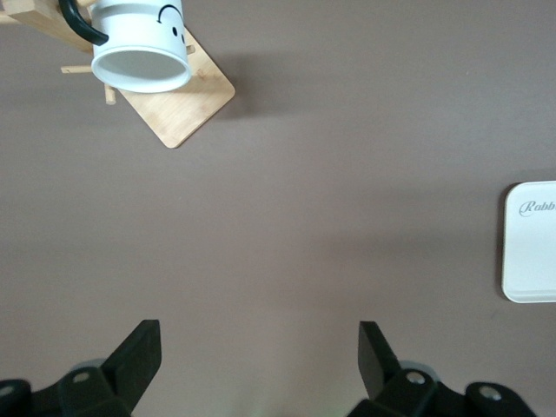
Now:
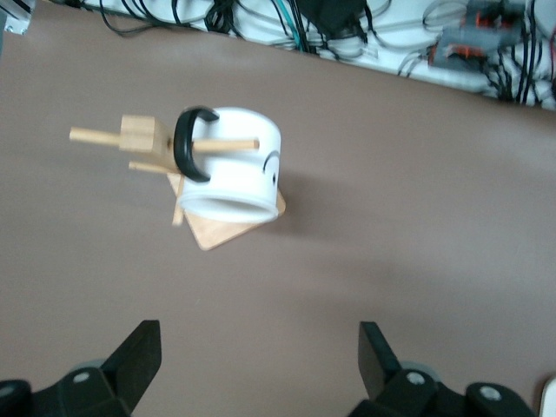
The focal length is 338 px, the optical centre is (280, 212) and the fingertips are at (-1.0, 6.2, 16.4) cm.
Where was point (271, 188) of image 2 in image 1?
[174, 39]
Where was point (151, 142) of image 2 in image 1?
[32, 3]
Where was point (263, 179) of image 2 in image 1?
[161, 28]
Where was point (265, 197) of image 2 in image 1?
[168, 48]
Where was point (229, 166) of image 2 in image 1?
[123, 19]
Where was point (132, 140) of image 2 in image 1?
[15, 4]
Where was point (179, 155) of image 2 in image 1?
[68, 17]
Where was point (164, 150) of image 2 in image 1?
[54, 13]
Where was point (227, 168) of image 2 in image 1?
[121, 22]
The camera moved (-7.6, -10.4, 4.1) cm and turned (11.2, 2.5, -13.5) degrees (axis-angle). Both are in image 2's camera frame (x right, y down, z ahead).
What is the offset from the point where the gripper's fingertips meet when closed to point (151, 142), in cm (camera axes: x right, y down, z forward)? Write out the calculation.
In image 1: (32, 3)
Lens distortion: small
Corrected for the turn = (32, 3) rotated by (-11.2, -2.5, 13.5) degrees = (82, 33)
Parallax in y = 33 - 142 = -109 px
Pixels from centre = 33 - 212 = -179 px
Depth = (focal length · move down - pixels from centre · move ahead) / parallax = (338 · (-10.4) - (-179) · 4.1) / (-109) = (-3515.2 - (-733.9)) / (-109) = -2781.3 / (-109) = 25.5 cm
Right of the camera = (x - centre x) · depth / focal length = (151 - 280) · 25.5 / 338 = -9.7 cm
Down from the camera = (y - centre y) · depth / focal length = (142 - 212) · 25.5 / 338 = -5.3 cm
Offset = (right, down, depth) - fingertips = (-9.7, -5.3, 25.5) - (-1.0, 6.2, 16.4) = (-8.7, -11.5, 9.1) cm
Would closing now pinch that exact spot? no
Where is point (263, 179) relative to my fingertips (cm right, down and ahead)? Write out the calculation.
In image 1: (161, 28)
Lens distortion: small
Corrected for the turn = (161, 28) rotated by (-11.2, -2.5, 13.5) degrees = (191, 82)
Parallax in y = 82 - 179 = -97 px
Pixels from centre = 82 - 212 = -130 px
Depth = (focal length · move down - pixels from centre · move ahead) / parallax = (338 · (-10.4) - (-130) · 4.1) / (-97) = (-3515.2 - (-533)) / (-97) = -2982.2 / (-97) = 30.7 cm
Right of the camera = (x - centre x) · depth / focal length = (263 - 280) · 30.7 / 338 = -1.5 cm
Down from the camera = (y - centre y) · depth / focal length = (179 - 212) · 30.7 / 338 = -3.0 cm
Offset = (right, down, depth) - fingertips = (-1.5, -3.0, 30.7) - (-1.0, 6.2, 16.4) = (-0.5, -9.2, 14.3) cm
Would closing now pinch that exact spot? no
